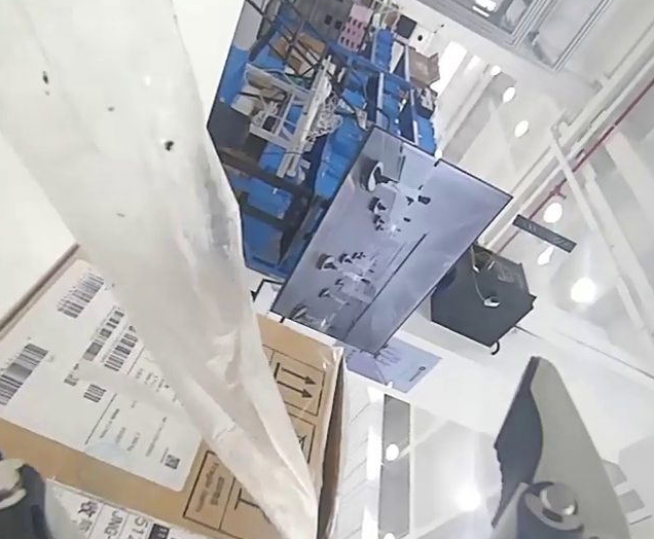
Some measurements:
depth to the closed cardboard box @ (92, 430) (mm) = 188
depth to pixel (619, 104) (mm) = 5262
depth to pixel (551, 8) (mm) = 3769
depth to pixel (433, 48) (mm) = 6295
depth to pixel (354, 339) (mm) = 3324
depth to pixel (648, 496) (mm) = 4188
